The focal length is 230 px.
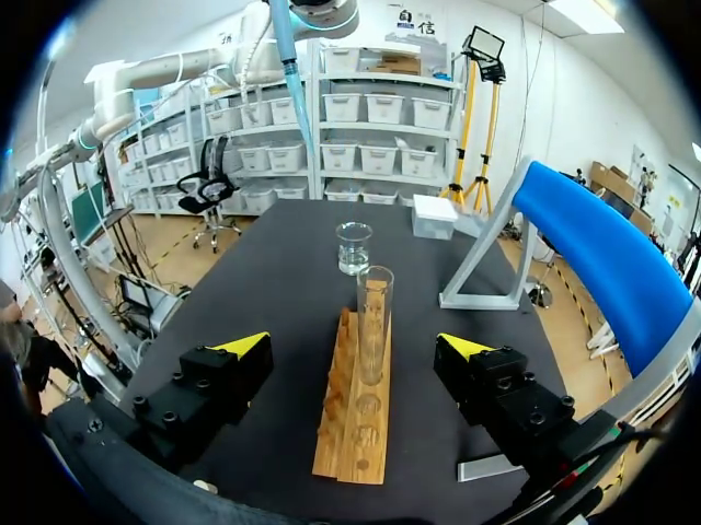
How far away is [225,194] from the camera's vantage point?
1.682 metres

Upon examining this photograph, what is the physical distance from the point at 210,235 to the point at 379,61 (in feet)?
7.580

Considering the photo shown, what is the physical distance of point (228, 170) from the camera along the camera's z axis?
1.901 m

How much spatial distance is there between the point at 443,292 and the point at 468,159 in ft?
6.936

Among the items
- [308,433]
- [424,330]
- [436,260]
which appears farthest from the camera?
[436,260]

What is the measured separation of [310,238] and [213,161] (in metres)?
1.775

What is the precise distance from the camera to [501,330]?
1.052ft

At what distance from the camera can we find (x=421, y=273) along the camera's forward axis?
1.464 feet

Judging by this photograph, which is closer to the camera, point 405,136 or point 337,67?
point 337,67

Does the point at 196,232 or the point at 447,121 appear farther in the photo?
the point at 196,232

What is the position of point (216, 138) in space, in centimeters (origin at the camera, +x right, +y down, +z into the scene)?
(-122.2, -103.3, 157.6)

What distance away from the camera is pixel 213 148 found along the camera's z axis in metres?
1.600

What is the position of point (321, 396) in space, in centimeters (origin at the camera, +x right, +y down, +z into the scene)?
(-4.2, 17.6, 24.7)

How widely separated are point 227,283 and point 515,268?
2105 millimetres

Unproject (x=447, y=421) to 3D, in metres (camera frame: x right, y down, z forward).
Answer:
(0.113, 0.204, 0.212)

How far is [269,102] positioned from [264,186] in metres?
0.847

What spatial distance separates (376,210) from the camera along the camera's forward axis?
68.7 centimetres

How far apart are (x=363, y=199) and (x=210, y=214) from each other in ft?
5.737

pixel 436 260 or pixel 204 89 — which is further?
pixel 204 89

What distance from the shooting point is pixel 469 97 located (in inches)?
47.04

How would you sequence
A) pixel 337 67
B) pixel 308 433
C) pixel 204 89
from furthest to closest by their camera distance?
pixel 204 89 → pixel 337 67 → pixel 308 433

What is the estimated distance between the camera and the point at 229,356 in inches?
2.98

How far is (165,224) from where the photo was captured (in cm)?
225.2
